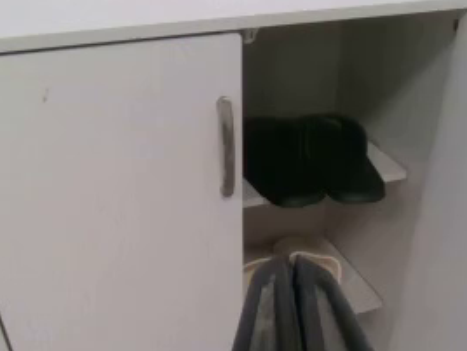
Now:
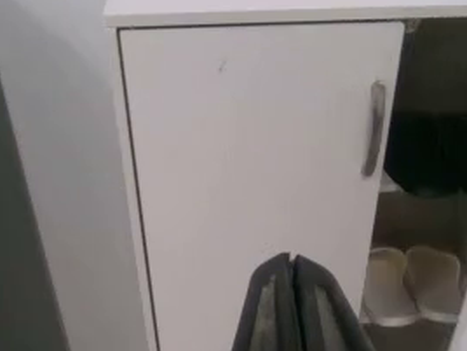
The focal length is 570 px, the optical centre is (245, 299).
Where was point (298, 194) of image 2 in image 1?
[155, 223]
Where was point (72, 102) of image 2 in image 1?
out of view
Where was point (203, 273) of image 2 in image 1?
[64, 318]
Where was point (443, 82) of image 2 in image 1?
[299, 86]
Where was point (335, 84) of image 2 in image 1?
[174, 104]
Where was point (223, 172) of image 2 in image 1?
[67, 208]
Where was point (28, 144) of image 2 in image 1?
out of view
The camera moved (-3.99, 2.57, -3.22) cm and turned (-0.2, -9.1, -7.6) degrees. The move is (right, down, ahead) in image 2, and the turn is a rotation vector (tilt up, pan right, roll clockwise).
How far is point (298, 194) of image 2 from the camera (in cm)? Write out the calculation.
Match in image 1: (155, 223)
Lens distortion: small
Without the rotation = (155, 223) rotated by (0.2, 9.1, 7.6) degrees = (257, 217)
Shift in x = 257 - 298 = -41 px
Pixels from centre = 257 - 245 = 12 px
Depth = (focal length * move right - pixels from centre * move ahead) / shift = (570 * (-3.99) - 12 * (-3.22)) / (-41) = (-2274.3 - (-38.64)) / (-41) = -2235.66 / (-41) = 54.5 cm
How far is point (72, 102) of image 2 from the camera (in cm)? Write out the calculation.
Match in image 1: out of view, so can't triangulate
Estimated depth ~ 71.1 cm
